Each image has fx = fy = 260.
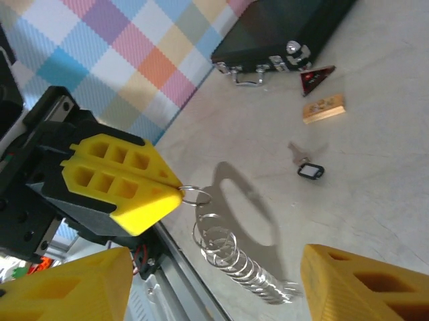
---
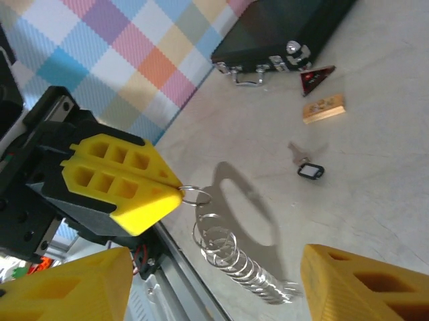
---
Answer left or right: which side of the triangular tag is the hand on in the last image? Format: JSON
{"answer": "left"}
